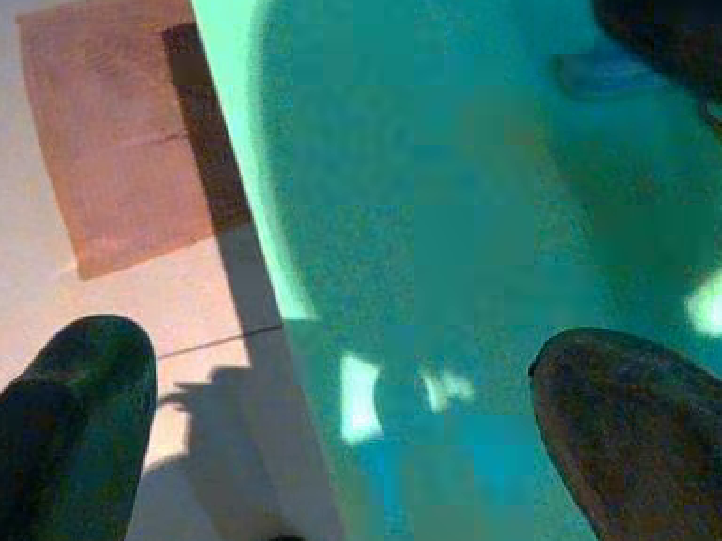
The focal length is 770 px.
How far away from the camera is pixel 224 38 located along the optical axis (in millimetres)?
229

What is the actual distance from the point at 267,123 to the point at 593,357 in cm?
14.5

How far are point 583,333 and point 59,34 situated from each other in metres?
0.92

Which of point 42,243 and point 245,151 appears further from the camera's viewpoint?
point 42,243

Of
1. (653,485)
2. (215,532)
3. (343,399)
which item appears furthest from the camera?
(215,532)

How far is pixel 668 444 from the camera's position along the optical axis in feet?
0.24

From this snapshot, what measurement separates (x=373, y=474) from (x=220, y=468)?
62.4cm

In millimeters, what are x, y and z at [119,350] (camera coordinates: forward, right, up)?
(92, -30, -10)

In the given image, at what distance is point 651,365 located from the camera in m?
0.09

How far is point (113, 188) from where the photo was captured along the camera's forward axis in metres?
0.83

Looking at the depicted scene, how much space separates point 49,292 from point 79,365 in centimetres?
77.9

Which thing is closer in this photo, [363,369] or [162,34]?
[363,369]

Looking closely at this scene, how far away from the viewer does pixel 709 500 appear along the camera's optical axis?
68 mm

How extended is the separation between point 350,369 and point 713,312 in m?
0.09

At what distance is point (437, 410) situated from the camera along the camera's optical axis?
0.591 feet

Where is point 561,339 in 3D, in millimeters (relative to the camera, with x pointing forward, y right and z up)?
(101, 26, -9)

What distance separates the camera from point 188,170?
2.764ft

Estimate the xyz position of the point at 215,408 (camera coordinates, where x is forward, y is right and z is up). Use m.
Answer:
(0.776, -0.150, -0.143)

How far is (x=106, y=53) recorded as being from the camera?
87.5cm

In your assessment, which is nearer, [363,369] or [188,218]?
[363,369]

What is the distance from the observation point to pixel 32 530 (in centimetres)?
6.1

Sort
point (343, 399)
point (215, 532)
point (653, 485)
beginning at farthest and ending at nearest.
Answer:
point (215, 532), point (343, 399), point (653, 485)

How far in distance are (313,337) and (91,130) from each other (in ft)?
2.45
